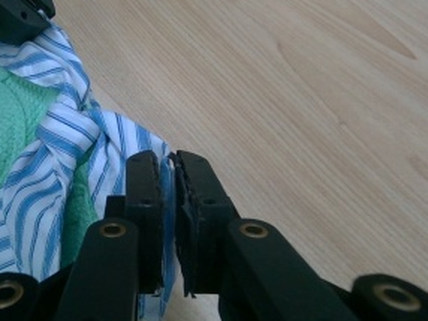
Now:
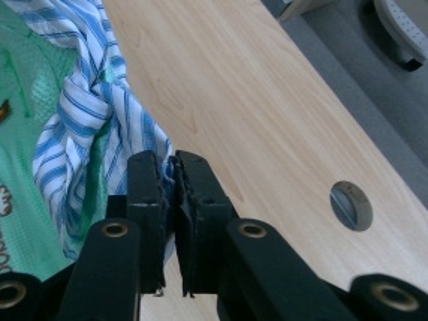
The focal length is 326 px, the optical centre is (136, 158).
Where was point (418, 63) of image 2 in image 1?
out of view
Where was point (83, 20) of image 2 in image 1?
moved
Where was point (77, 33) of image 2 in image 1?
moved
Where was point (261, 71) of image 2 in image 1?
out of view
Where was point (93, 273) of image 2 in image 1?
on the gripper
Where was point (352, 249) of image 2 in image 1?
out of view
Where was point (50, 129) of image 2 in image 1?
moved
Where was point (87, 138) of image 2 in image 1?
moved
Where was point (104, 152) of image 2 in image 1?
moved
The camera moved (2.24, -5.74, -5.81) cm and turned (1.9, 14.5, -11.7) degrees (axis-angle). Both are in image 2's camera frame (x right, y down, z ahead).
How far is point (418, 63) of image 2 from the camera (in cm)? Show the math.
Same point in image 1: out of view, so can't triangulate
Depth by eye ≈ 127.7 cm
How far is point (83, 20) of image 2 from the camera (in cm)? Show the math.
Same point in image 1: it moved, so can't triangulate
Depth by eye ≈ 9.8 cm
